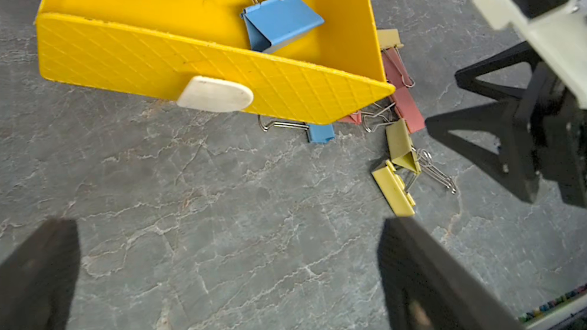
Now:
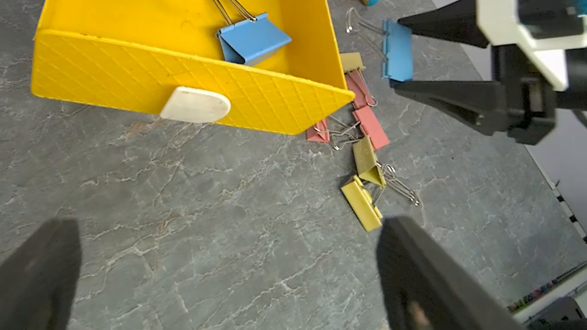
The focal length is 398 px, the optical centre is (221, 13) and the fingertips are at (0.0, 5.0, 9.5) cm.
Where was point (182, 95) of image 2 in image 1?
[199, 85]
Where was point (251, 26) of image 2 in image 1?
[279, 4]
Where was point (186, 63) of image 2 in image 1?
[204, 50]
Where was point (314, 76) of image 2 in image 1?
[347, 66]
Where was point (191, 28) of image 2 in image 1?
[213, 6]
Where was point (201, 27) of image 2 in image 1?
[224, 5]
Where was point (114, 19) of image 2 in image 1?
out of view
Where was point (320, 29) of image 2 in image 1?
[356, 8]
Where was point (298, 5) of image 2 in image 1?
out of view
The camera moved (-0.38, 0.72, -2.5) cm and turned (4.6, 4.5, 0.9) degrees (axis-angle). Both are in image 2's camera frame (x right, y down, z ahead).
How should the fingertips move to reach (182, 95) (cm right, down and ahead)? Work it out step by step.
Same point in image 1: (199, 85)
Lens distortion: small
Without the rotation = (199, 85) rotated by (-4.6, -4.5, -0.9) degrees = (168, 120)
Disparity in y = 120 - 95 = 25 px
Pixels from centre = 120 - 13 = 107 px
Depth = (focal length × move down - pixels from centre × move ahead) / disparity = (398 × 0.72 - 107 × (-2.5)) / 25 = (286.56 - (-267.5)) / 25 = 554.06 / 25 = 22.2 cm
Right of the camera ≈ -2.2 cm
Down from the camera ≈ 4.3 cm
From the fingertips = (right, down, depth) - fingertips = (-2.2, 4.3, 22.2) - (0.0, 5.0, 9.5) = (-2.2, -0.7, 12.7) cm
Would closing now pinch that exact spot? no
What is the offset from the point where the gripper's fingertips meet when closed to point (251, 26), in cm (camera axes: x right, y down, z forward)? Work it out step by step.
Same point in image 1: (279, 4)
Lens distortion: small, but non-square pixels can throw off triangulation
Depth ≈ 29.1 cm
Right of the camera ≈ 2.2 cm
Down from the camera ≈ 0.8 cm
From the fingertips = (right, down, depth) - fingertips = (2.2, 0.8, 29.1) - (0.0, 5.0, 9.5) = (2.2, -4.2, 19.6) cm
Would closing now pinch that exact spot? no
